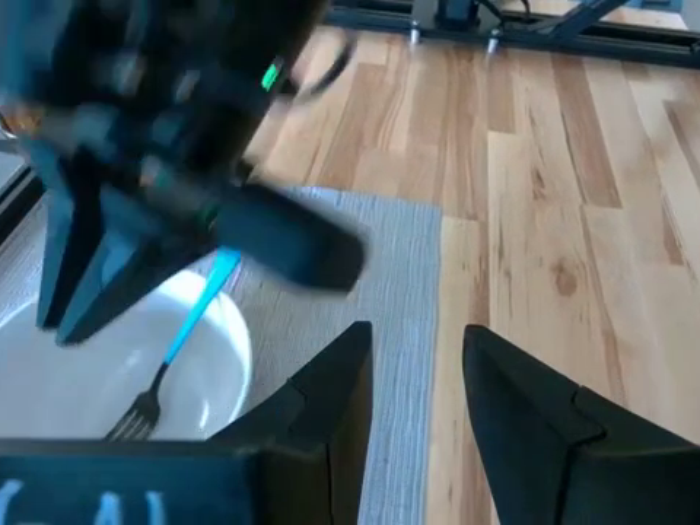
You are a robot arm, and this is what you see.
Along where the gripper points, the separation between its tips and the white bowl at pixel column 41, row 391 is 5.5 inches.
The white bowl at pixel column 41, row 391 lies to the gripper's left.
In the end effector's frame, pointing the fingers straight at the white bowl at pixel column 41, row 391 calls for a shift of 8.4 inches to the left and 4.3 inches down.
